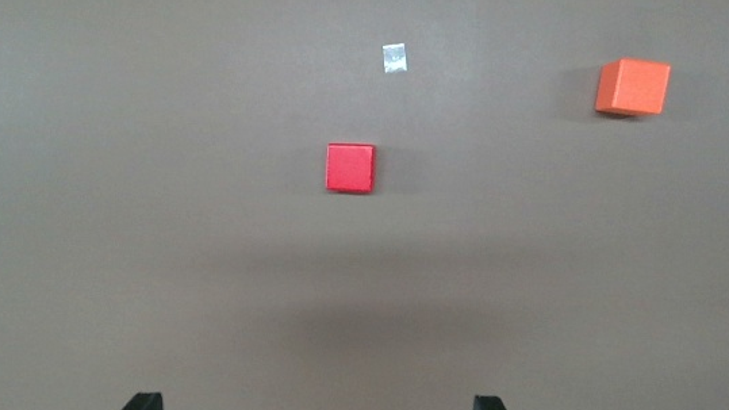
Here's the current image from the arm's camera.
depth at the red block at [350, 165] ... 545 mm
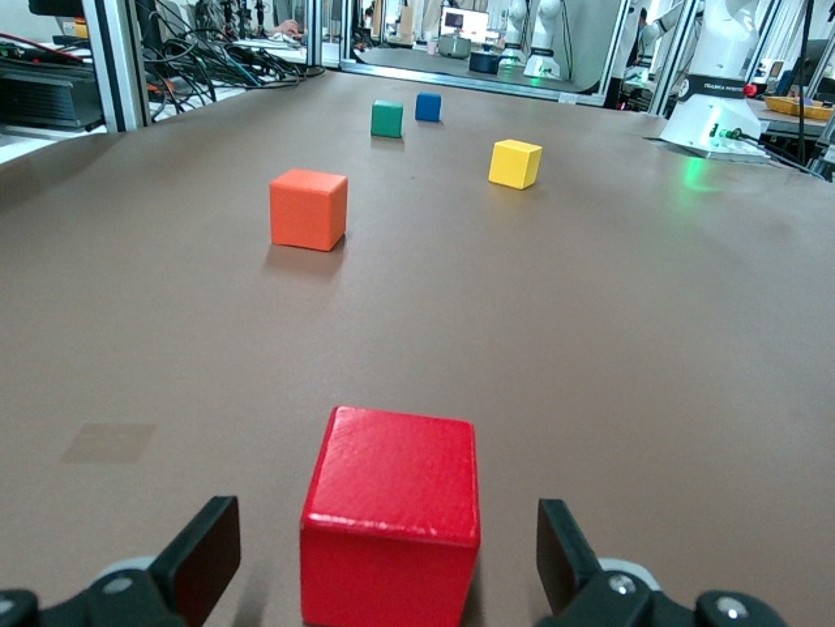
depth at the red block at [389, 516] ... 137 mm
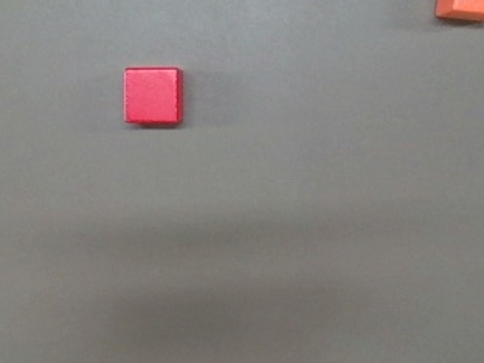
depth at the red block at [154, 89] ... 533 mm
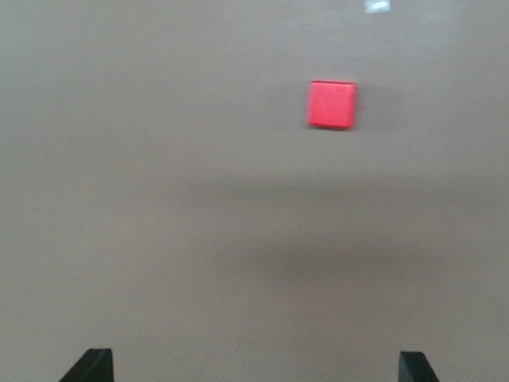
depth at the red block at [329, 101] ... 528 mm
